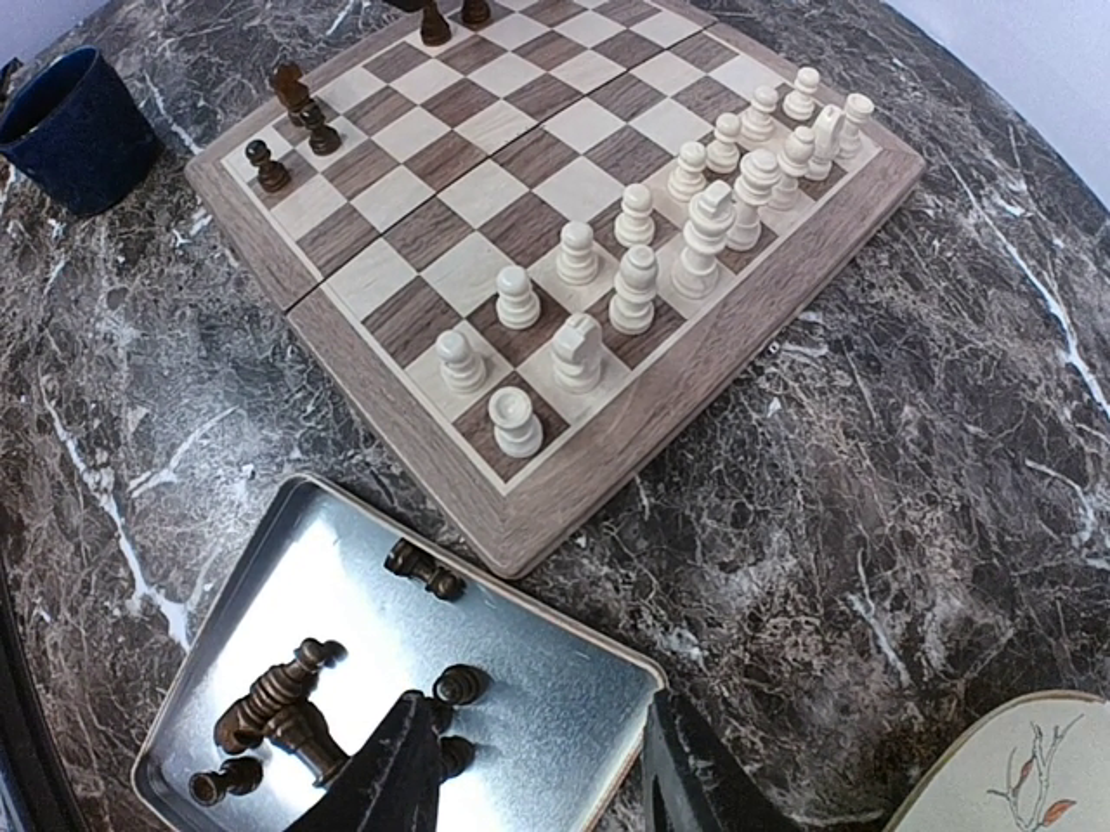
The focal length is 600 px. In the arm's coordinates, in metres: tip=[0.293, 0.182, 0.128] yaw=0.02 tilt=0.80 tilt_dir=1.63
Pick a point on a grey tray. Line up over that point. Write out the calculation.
Grey tray: at (557, 727)
Spot straight below the gripper: (556, 670)
Gap right in the image: about 0.000 m
Gap up in the image: about -0.022 m
Image right, in the arm's axes = (cos(yaw), sin(yaw)) = (cos(0.02), sin(0.02)) = (1.000, 0.020)
Image up, in the arm's axes = (-sin(yaw), cos(yaw)) = (-0.020, 1.000)
Move = gap right * image right + gap up * image up = 0.000 * (1.000, 0.020) + (-0.022) * (-0.020, 1.000) = (0.000, -0.022) m
New position = tip + move = (0.293, 0.182) + (0.000, -0.022) = (0.293, 0.160) m
Distance to move = sqrt(0.000^2 + (-0.022)^2) = 0.022 m
Lined up to begin with (within 0.02 m)? 0.022 >= 0.02, so no
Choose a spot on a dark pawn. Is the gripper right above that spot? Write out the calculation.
Dark pawn: at (271, 172)
Spot straight below the gripper: (556, 670)
Gap right in the image: about -0.133 m
Gap up in the image: about 0.214 m
Image right, in the arm's axes = (cos(yaw), sin(yaw)) = (cos(0.02), sin(0.02)) = (1.000, 0.020)
Image up, in the arm's axes = (-sin(yaw), cos(yaw)) = (-0.020, 1.000)
Move = gap right * image right + gap up * image up = -0.133 * (1.000, 0.020) + 0.214 * (-0.020, 1.000) = (-0.137, 0.211) m
New position = tip + move = (0.293, 0.182) + (-0.137, 0.211) = (0.156, 0.393) m
Distance to move = sqrt((-0.137)^2 + 0.211^2) = 0.252 m
Lined up (within 0.02 m)? 0.252 >= 0.02, so no
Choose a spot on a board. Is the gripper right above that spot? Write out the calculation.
Board: at (488, 139)
Spot straight below the gripper: (556, 670)
Gap right in the image: about -0.027 m
Gap up in the image: about 0.227 m
Image right, in the arm's axes = (cos(yaw), sin(yaw)) = (cos(0.02), sin(0.02)) = (1.000, 0.020)
Image up, in the arm's axes = (-sin(yaw), cos(yaw)) = (-0.020, 1.000)
Move = gap right * image right + gap up * image up = -0.027 * (1.000, 0.020) + 0.227 * (-0.020, 1.000) = (-0.032, 0.226) m
New position = tip + move = (0.293, 0.182) + (-0.032, 0.226) = (0.261, 0.408) m
Distance to move = sqrt((-0.032)^2 + 0.226^2) = 0.228 m
Lined up (within 0.02 m)? 0.228 >= 0.02, so no
